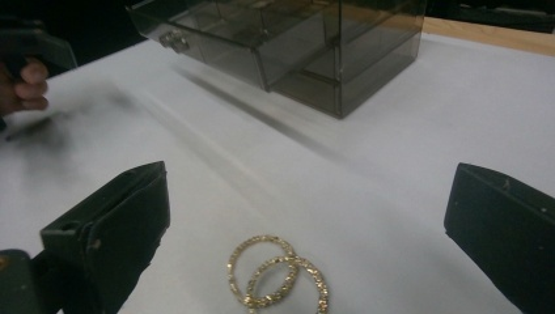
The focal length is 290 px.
<question>Is point (174, 102) in excess of 60 centimeters from the lens?</question>
<answer>no</answer>
<question>Which lies at the greater depth: the box near (282, 39) or point (520, 54)?</question>
<answer>point (520, 54)</answer>
<question>How far away from the viewer does point (335, 215) sit? Report lengths in cm.</question>
<answer>19.2 centimeters</answer>
